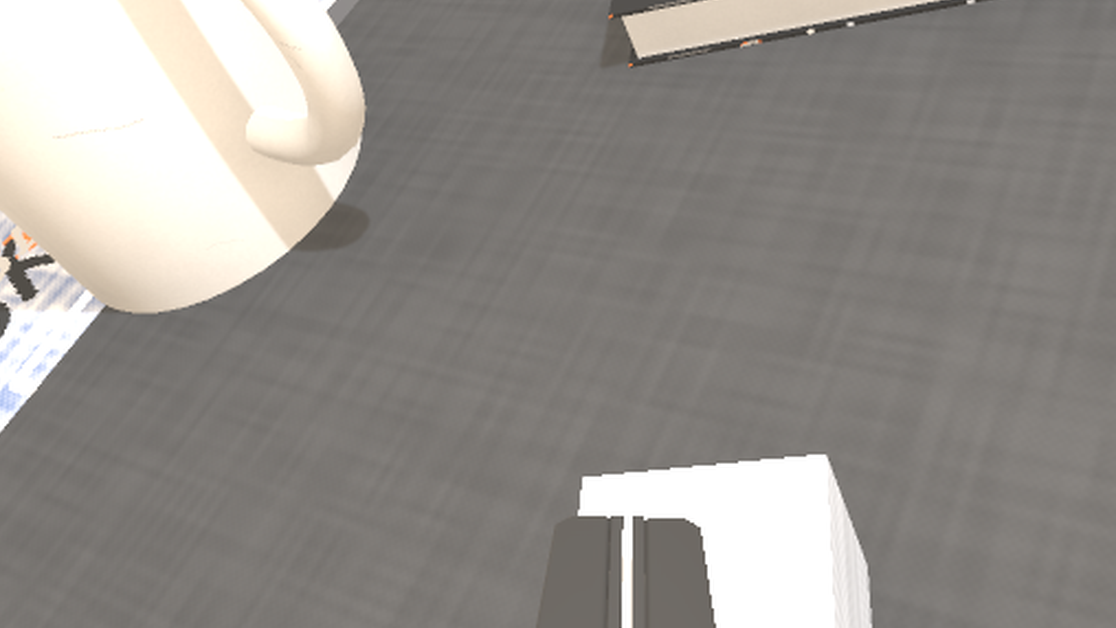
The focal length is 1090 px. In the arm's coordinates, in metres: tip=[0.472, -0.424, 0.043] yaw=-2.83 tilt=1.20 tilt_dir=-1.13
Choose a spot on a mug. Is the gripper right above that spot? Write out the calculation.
Mug: at (115, 27)
Going straight down, the gripper lands at: (652, 564)
Gap right in the image ≈ -0.088 m
Gap up in the image ≈ 0.097 m
Image right, in the arm's axes = (cos(yaw), sin(yaw)) = (cos(-2.83), sin(-2.83)) = (-0.952, -0.307)
Image up, in the arm's axes = (-sin(yaw), cos(yaw)) = (0.307, -0.952)
Move = gap right × image right + gap up × image up = -0.088 × (-0.952, -0.307) + 0.097 × (0.307, -0.952) = (0.114, -0.065) m
Target = tip + move = (0.472, -0.424) + (0.114, -0.065) = (0.586, -0.489) m
Distance to move = √(0.114² + (-0.065)²) = 0.131 m
Lined up (within 0.02 m)? 0.131 ≥ 0.02, so no
